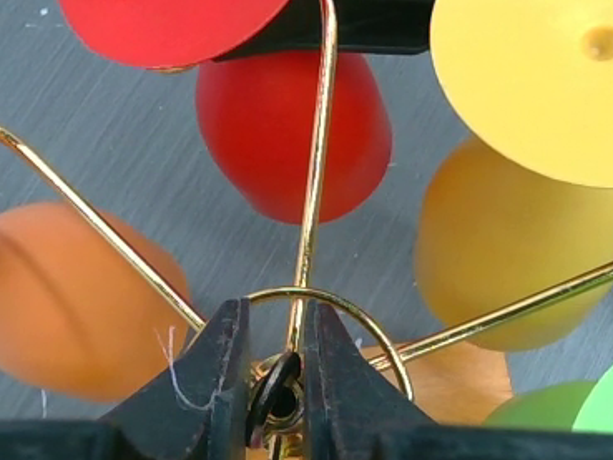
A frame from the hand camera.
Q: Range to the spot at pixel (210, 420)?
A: From where the picture was taken, the spot at pixel (210, 420) is about 8.0 cm away.
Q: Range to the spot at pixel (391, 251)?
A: From where the picture was taken, the spot at pixel (391, 251) is about 48.9 cm away.
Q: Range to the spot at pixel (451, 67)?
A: From where the picture was taken, the spot at pixel (451, 67) is about 14.9 cm away.
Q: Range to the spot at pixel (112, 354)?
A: From where the picture was taken, the spot at pixel (112, 354) is about 22.7 cm away.
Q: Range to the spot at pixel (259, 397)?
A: From where the picture was taken, the spot at pixel (259, 397) is about 12.8 cm away.
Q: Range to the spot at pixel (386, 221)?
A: From where the picture was taken, the spot at pixel (386, 221) is about 49.7 cm away.
